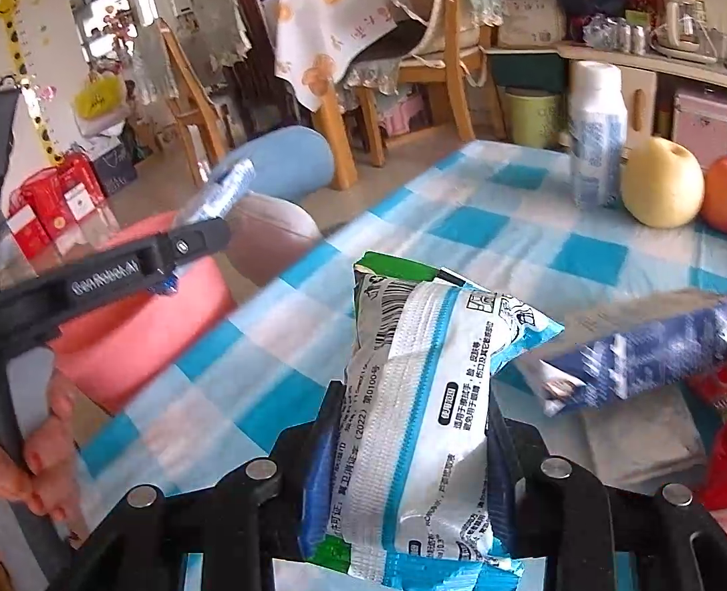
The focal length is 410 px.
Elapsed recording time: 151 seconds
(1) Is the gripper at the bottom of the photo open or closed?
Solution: Closed around an object
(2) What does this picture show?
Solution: A black gripper holds a printed plastic packet above a table with a checked cloth, with fruit, a white bottle and wooden chairs further back.
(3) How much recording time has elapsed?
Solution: The elapsed recording time is 151 seconds.
(4) how far away is the bottle at (599,146) from the point at (218,192)
Roughly is fine. Use a full sentence.
Solution: A straight line from the point at (218,192) to the bottle at (599,146) would be 0.31 m long.
(5) Can you see whether the blue carton at (636,353) or the bottle at (599,146) is farther from the camera? Use a full sentence.
Solution: Seen from the camera, of the blue carton at (636,353) and the bottle at (599,146) the further one is the bottle.
(6) Give me the depth of the checked tablecloth at (482,226). Roughly is fine. Use a full sentence.
Solution: The range from the camera to the checked tablecloth at (482,226) is 0.35 m.
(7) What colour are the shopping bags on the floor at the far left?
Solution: The bags are mostly red.
